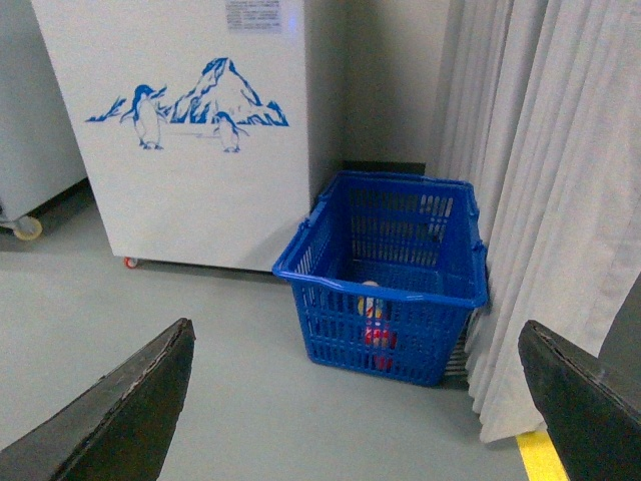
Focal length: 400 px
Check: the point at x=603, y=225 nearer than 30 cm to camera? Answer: Nope.
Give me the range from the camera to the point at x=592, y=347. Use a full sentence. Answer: The distance between the camera and the point at x=592, y=347 comes out to 48.1 cm.
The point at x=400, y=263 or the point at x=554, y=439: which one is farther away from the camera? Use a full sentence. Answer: In terms of distance to the camera, between the point at x=400, y=263 and the point at x=554, y=439 the larger belongs to the point at x=400, y=263.
